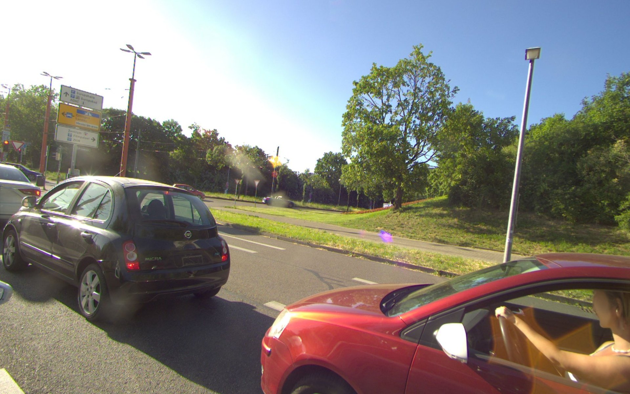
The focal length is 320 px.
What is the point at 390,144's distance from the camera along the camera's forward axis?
66.4 feet

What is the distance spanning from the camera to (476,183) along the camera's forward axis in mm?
20819

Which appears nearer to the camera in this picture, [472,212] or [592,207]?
[592,207]

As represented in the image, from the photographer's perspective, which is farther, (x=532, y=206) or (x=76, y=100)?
(x=76, y=100)

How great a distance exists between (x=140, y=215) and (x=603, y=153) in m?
23.2

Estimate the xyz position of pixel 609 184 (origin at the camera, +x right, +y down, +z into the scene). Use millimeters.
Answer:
(14693, -1028, 16231)

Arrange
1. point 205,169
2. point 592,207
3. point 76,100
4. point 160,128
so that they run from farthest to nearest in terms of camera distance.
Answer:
point 205,169 → point 160,128 → point 76,100 → point 592,207

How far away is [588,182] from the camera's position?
57.3 ft

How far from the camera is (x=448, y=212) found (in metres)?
20.9

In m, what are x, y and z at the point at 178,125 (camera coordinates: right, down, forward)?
(-31.30, -17.54, 73.60)

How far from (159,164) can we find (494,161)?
6301cm

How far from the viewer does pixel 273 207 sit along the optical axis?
131 feet

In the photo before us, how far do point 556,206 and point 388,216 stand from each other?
10013mm

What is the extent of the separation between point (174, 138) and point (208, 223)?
74401mm

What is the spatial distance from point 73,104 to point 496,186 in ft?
86.6

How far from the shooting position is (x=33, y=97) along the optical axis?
68.7m

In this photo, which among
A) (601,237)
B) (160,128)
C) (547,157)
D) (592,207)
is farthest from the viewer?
(160,128)

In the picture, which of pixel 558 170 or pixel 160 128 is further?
pixel 160 128

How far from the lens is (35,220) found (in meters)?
4.31

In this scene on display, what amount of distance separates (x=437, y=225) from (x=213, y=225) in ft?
57.1

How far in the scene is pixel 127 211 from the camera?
351cm

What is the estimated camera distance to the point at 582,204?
663 inches

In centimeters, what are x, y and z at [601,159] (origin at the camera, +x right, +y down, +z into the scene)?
(1455, -226, 1651)
